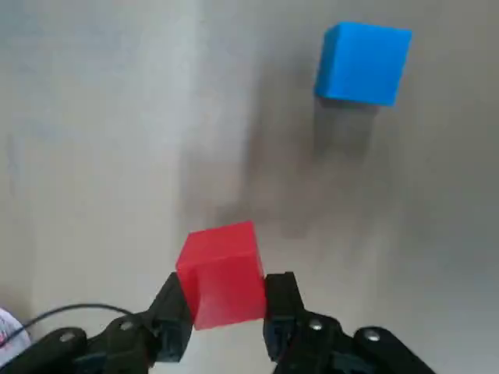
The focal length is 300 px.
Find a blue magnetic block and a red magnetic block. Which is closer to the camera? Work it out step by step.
Blue magnetic block: at (362, 60), depth ~ 14.6 cm
Red magnetic block: at (219, 264), depth ~ 11.8 cm
Compare the depths: 11.8 < 14.6
Closer to the camera: red magnetic block
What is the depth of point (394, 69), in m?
0.147
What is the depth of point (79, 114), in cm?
19.2
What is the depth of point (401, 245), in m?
0.219
